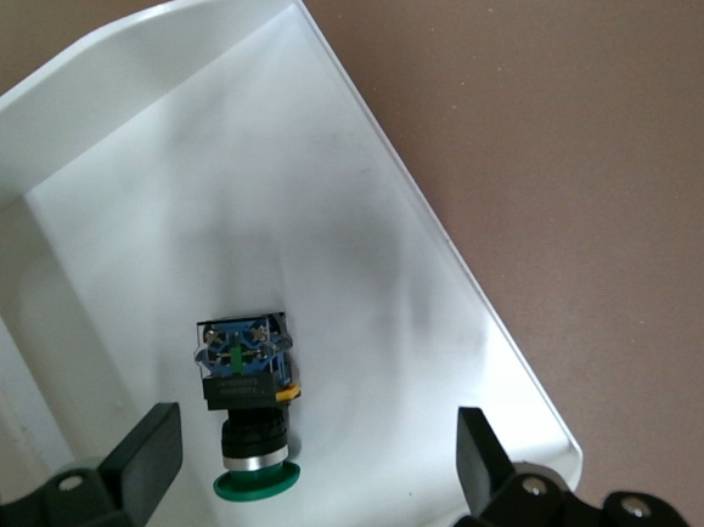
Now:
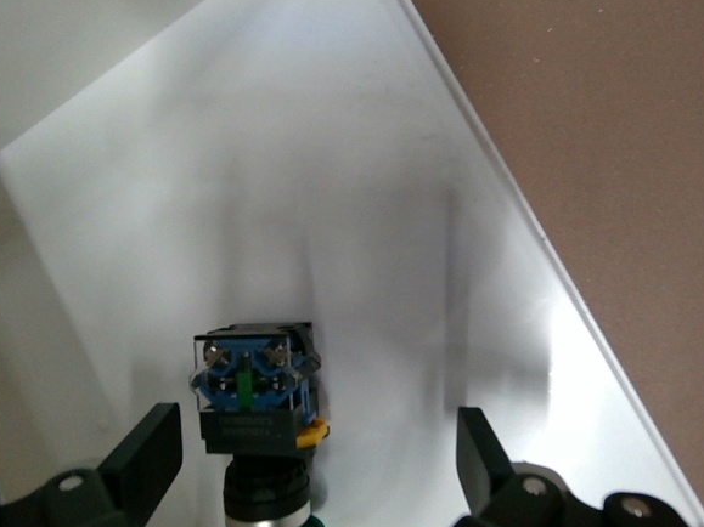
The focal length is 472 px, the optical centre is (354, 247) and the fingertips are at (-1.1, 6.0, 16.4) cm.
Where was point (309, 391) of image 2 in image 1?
[284, 363]
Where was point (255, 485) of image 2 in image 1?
[246, 430]
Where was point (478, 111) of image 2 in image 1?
[401, 150]
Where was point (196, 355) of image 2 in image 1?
[198, 336]
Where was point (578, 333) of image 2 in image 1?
[480, 313]
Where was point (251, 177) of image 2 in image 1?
[233, 204]
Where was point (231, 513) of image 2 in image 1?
[228, 454]
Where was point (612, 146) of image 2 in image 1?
[514, 171]
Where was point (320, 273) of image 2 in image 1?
[289, 274]
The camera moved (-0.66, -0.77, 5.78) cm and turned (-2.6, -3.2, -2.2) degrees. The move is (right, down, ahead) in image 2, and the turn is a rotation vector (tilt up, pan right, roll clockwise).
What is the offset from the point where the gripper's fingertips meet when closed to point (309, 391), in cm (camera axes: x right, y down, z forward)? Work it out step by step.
Match in image 1: (284, 363)
Lens distortion: small
Without the rotation = (284, 363) rotated by (2.6, 3.2, 2.2) degrees = (307, 338)
Shift in y = 338 - 391 = -53 px
Pixels from centre = 338 - 247 = 91 px
Depth = (focal length * move down - pixels from centre * move ahead) / shift = (472 * (-0.77) - 91 * 5.78) / (-53) = (-363.44 - 525.98) / (-53) = -889.42 / (-53) = 16.8 cm
Right of the camera = (x - centre x) * depth / focal length = (309 - 354) * 16.8 / 472 = -1.6 cm
Down from the camera = (y - centre y) * depth / focal length = (391 - 247) * 16.8 / 472 = 5.1 cm
Offset = (right, down, depth) - fingertips = (-1.6, 5.1, 16.8) - (-1.1, 6.0, 16.4) = (-0.5, -0.9, 0.4) cm
Between the fingers? maybe
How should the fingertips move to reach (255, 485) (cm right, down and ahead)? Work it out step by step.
Match in image 1: (246, 430)
Lens distortion: small
Without the rotation = (246, 430) rotated by (2.6, 3.2, 2.2) degrees = (269, 400)
Shift in y = 400 - 485 = -85 px
Pixels from centre = 400 - 247 = 153 px
Depth = (focal length * move down - pixels from centre * move ahead) / shift = (472 * (-0.77) - 153 * 5.78) / (-85) = (-363.44 - 884.34) / (-85) = -1247.78 / (-85) = 14.7 cm
Right of the camera = (x - centre x) * depth / focal length = (255 - 354) * 14.7 / 472 = -3.1 cm
Down from the camera = (y - centre y) * depth / focal length = (485 - 247) * 14.7 / 472 = 7.4 cm
Offset = (right, down, depth) - fingertips = (-3.1, 7.4, 14.7) - (-1.1, 6.0, 16.4) = (-2.0, 1.4, -1.7) cm
Between the fingers? maybe
